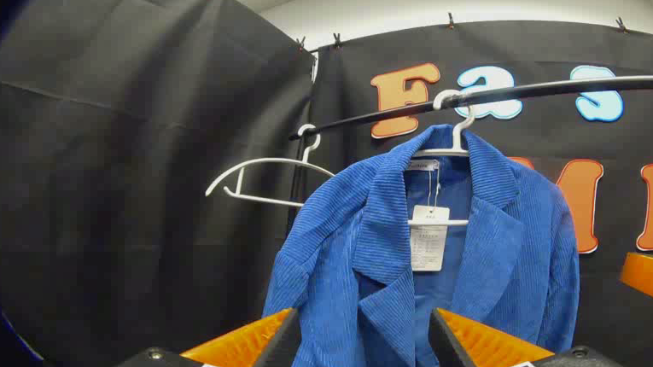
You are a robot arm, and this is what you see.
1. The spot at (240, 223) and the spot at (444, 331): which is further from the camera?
the spot at (240, 223)
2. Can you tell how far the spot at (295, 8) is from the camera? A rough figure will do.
2.08 m
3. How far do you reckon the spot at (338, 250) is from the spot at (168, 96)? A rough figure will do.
0.74 m
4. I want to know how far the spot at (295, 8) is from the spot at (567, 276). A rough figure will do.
2.81 m
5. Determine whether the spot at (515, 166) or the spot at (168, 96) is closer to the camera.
the spot at (515, 166)
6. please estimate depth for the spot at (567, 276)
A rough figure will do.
0.25 m
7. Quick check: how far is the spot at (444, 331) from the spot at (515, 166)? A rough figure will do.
0.28 m
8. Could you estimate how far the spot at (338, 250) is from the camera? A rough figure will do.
0.30 m
